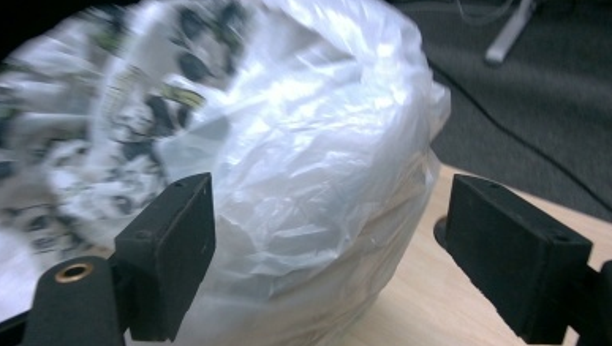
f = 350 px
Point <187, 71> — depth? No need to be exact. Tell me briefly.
223 millimetres, roughly.
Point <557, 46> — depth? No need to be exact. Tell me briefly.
1513 millimetres, roughly.
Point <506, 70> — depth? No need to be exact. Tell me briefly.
1459 millimetres, roughly.
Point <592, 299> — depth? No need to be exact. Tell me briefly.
63 millimetres, roughly.
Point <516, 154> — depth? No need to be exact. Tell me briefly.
1200 millimetres, roughly.
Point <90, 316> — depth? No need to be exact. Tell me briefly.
51 millimetres, roughly.
